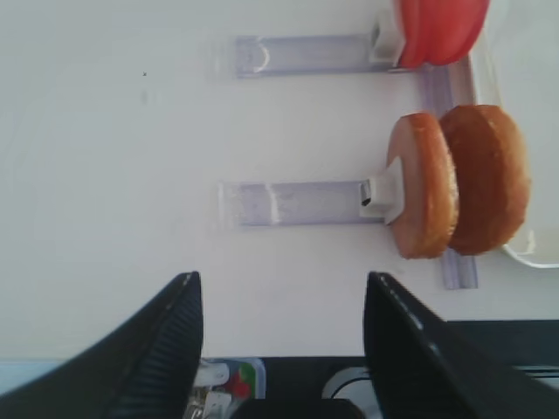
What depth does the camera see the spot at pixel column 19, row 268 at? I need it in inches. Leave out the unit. 12.9
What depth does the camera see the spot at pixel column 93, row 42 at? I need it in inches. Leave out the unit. 14.4
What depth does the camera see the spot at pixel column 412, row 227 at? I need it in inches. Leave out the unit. 10.1
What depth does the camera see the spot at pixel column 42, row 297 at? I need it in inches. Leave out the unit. 12.7
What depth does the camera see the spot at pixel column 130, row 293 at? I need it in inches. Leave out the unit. 12.7
